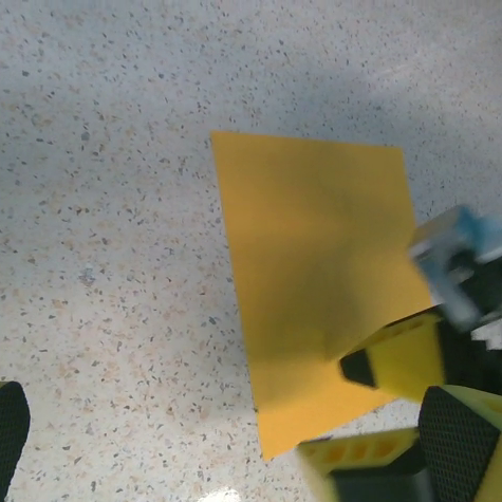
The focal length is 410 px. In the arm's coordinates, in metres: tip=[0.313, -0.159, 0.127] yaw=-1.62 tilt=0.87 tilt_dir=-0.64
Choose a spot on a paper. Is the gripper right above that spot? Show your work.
Paper: at (317, 264)
Going straight down, the gripper lands at: (82, 371)
Gap right in the image ≈ 0.153 m
Gap up in the image ≈ 0.067 m
Image right, in the arm's axes = (cos(yaw), sin(yaw)) = (cos(-1.62), sin(-1.62)) = (-0.049, -0.999)
Image up, in the arm's axes = (-sin(yaw), cos(yaw)) = (0.999, -0.049)
Move = gap right × image right + gap up × image up = 0.153 × (-0.049, -0.999) + 0.067 × (0.999, -0.049) = (0.059, -0.156) m
New position = tip + move = (0.313, -0.159) + (0.059, -0.156) = (0.372, -0.315) m
Distance to move = √(0.059² + (-0.156)²) = 0.167 m
Lined up (within 0.02 m)? 0.167 ≥ 0.02, so no
